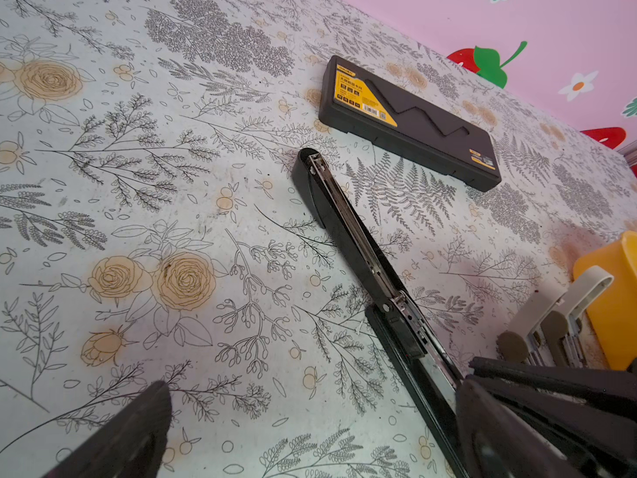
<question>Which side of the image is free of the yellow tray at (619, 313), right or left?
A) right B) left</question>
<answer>B)</answer>
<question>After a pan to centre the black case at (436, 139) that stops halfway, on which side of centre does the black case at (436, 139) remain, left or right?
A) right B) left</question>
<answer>A)</answer>
